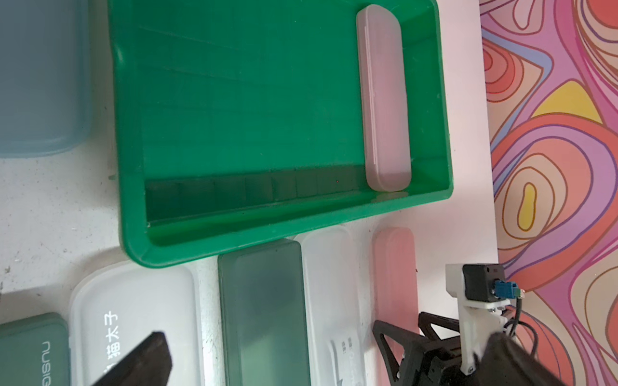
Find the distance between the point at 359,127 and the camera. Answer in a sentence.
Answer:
I'd say 0.380 metres.
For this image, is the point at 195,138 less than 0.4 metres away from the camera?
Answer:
Yes.
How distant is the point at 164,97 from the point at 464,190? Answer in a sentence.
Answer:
I'd say 0.512 metres.
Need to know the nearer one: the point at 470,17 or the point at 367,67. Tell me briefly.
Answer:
The point at 367,67, I think.
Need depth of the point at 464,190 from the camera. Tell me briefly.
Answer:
Depth: 0.570 metres.
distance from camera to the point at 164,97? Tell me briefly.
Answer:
Roughly 0.239 metres from the viewpoint.
